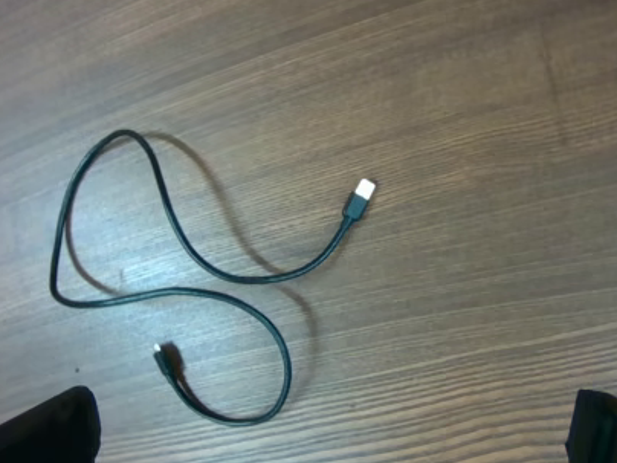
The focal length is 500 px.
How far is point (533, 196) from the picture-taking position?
13.63 inches

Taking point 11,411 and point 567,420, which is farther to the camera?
point 11,411

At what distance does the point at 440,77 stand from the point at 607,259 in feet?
0.586

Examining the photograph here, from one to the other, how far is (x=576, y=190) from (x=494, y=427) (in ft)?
0.587

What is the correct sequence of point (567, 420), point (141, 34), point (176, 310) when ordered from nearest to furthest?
point (567, 420) → point (176, 310) → point (141, 34)

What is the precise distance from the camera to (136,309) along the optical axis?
43.5 cm

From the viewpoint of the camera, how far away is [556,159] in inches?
13.51

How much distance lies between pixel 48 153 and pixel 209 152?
0.543 feet

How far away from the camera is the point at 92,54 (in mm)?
468

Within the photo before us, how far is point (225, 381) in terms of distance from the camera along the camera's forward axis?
40.7cm

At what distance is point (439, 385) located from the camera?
0.357 metres

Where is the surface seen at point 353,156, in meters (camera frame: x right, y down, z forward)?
(0.036, -0.059, 0.388)

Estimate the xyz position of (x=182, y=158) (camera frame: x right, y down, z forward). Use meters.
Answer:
(-0.107, -0.063, 0.432)

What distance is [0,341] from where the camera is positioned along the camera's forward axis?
476 mm

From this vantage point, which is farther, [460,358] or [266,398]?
[266,398]

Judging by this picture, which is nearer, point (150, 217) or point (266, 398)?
point (266, 398)

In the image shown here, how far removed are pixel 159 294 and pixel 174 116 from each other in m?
0.153

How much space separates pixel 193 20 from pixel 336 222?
221mm

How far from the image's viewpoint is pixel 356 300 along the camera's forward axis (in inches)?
14.94

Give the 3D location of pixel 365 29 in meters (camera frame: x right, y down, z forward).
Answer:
(0.046, -0.161, 0.392)

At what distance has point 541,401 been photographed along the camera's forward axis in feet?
1.103

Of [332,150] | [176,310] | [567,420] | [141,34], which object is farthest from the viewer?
[141,34]

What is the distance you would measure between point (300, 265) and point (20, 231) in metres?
0.275
